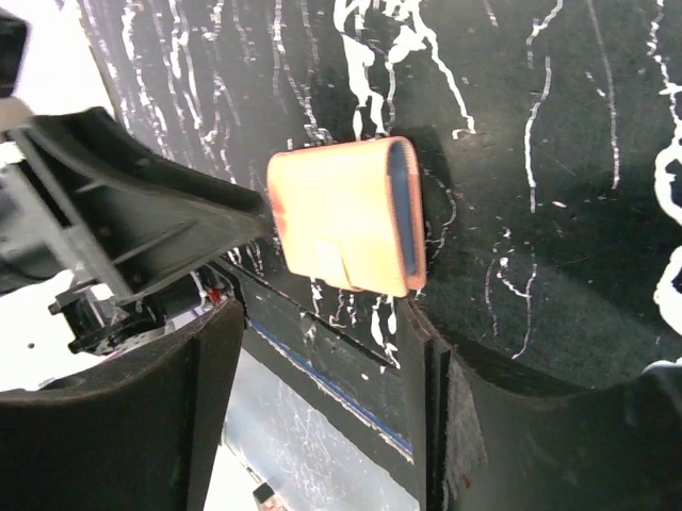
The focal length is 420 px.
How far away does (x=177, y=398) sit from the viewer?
0.08 meters

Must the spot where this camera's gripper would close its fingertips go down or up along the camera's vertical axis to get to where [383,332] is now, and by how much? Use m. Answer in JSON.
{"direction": "down", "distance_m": 0.030}

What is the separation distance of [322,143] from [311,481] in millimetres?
464

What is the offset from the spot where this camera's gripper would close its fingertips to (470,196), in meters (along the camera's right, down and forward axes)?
(0.063, -0.044, 0.030)

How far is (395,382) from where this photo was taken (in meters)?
0.29

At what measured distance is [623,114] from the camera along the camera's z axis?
0.13m

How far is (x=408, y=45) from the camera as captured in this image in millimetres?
173

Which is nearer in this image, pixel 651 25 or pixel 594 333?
pixel 651 25

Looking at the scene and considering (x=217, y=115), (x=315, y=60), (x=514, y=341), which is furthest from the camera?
(x=217, y=115)

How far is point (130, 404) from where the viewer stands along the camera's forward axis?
0.06 metres

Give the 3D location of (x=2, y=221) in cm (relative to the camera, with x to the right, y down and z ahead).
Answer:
(-17.6, -2.0, 21.5)

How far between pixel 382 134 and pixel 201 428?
0.16 m

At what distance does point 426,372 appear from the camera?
96 millimetres

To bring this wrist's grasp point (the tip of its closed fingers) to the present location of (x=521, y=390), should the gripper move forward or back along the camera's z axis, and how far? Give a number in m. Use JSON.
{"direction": "back", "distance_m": 0.083}

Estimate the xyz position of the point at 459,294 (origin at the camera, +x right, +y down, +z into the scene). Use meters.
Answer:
(0.058, 0.017, 0.207)

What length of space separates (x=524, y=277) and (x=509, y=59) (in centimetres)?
8.5

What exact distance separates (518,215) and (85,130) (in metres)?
0.24

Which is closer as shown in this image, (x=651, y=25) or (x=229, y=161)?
(x=651, y=25)

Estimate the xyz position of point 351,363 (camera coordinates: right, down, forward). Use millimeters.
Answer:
(7, 81, 327)

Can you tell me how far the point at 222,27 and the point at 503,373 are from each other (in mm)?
280

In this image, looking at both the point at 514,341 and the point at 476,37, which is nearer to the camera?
the point at 476,37

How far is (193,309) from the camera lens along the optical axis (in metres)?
0.50

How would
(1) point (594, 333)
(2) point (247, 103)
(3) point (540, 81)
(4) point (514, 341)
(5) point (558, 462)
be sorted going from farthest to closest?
(2) point (247, 103), (4) point (514, 341), (1) point (594, 333), (3) point (540, 81), (5) point (558, 462)

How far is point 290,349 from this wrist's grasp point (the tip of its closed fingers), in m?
0.27

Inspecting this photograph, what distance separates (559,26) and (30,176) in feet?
0.76

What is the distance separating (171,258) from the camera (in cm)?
23.3

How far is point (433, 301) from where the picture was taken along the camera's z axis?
0.22 m
